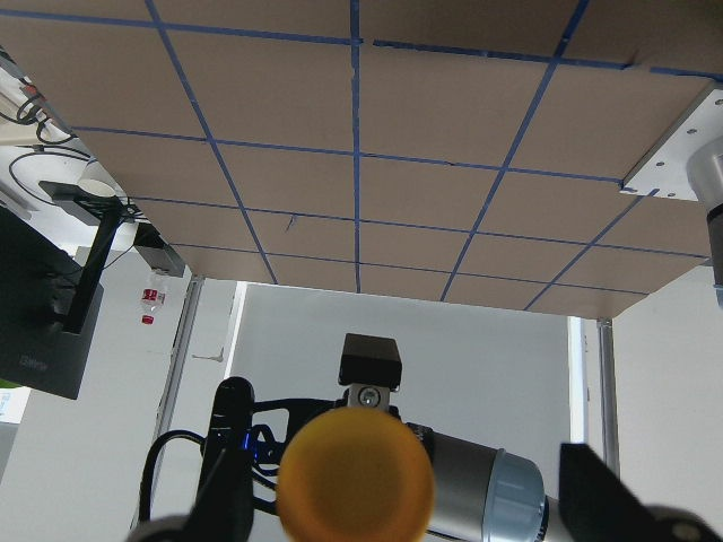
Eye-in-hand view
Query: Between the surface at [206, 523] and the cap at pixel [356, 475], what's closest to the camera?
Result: the surface at [206, 523]
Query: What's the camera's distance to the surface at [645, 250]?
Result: about 42 in
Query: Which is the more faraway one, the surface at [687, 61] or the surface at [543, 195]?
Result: the surface at [543, 195]
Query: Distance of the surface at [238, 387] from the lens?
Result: about 14 in
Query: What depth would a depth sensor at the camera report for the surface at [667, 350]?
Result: about 84 in
